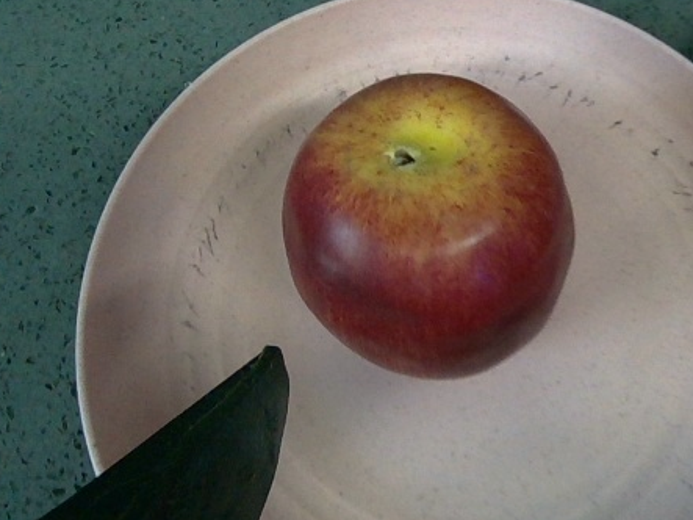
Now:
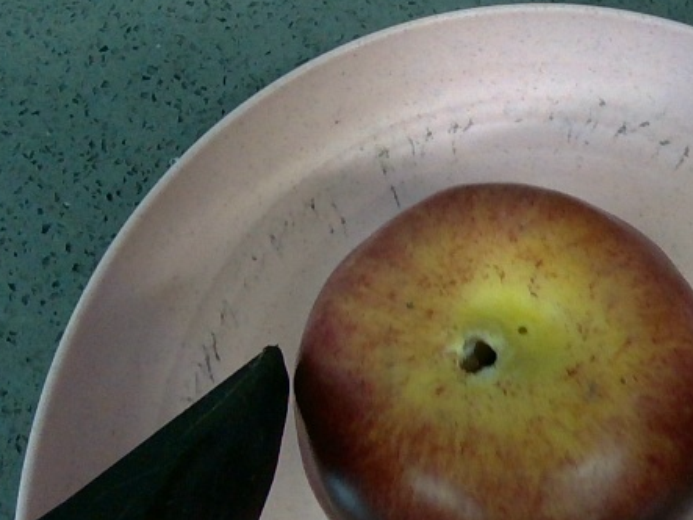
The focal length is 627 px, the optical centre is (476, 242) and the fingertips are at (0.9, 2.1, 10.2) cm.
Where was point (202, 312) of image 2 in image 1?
[204, 204]
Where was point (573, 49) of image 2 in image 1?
[483, 17]
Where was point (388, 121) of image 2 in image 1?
[346, 69]
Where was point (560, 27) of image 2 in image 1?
out of view
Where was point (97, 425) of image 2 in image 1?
[129, 273]
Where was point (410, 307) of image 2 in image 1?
[361, 132]
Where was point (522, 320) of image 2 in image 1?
[431, 143]
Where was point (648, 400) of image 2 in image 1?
[505, 177]
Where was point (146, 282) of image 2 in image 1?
[164, 174]
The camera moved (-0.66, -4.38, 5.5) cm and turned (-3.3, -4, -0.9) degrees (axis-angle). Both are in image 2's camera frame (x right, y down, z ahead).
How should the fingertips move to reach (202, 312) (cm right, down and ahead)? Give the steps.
Same point in image 1: (204, 204)
Lens distortion: small
Corrected for the turn = (204, 204) rotated by (3.3, 4, 0.9) degrees = (254, 165)
Shift in y = 165 - 312 = -147 px
Pixels from centre = 165 - 242 = -77 px
Depth = (focal length * move down - pixels from centre * move ahead) / shift = (627 * (-4.38) - (-77) * 5.5) / (-147) = (-2746.26 - (-423.5)) / (-147) = -2322.76 / (-147) = 15.8 cm
Right of the camera = (x - centre x) * depth / focal length = (202 - 476) * 15.8 / 627 = -6.9 cm
Down from the camera = (y - centre y) * depth / focal length = (312 - 242) * 15.8 / 627 = 1.8 cm
Offset = (right, down, depth) - fingertips = (-6.9, 1.8, 15.8) - (0.9, 2.1, 10.2) = (-7.8, -0.3, 5.6) cm
Between the fingers? no
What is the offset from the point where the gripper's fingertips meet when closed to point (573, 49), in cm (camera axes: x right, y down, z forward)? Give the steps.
Same point in image 1: (483, 17)
Lens distortion: small
Corrected for the turn = (483, 17) rotated by (3.3, 4, 0.9) degrees = (531, -25)
Shift in y = -25 - 49 = -74 px
Pixels from centre = -25 - 242 = -267 px
Depth = (focal length * move down - pixels from centre * move ahead) / shift = (627 * (-4.38) - (-267) * 5.5) / (-74) = (-2746.26 - (-1468.5)) / (-74) = -1277.76 / (-74) = 17.3 cm
Right of the camera = (x - centre x) * depth / focal length = (573 - 476) * 17.3 / 627 = 2.7 cm
Down from the camera = (y - centre y) * depth / focal length = (49 - 242) * 17.3 / 627 = -5.3 cm
Offset = (right, down, depth) - fingertips = (2.7, -5.3, 17.3) - (0.9, 2.1, 10.2) = (1.8, -7.4, 7.1) cm
Between the fingers? no
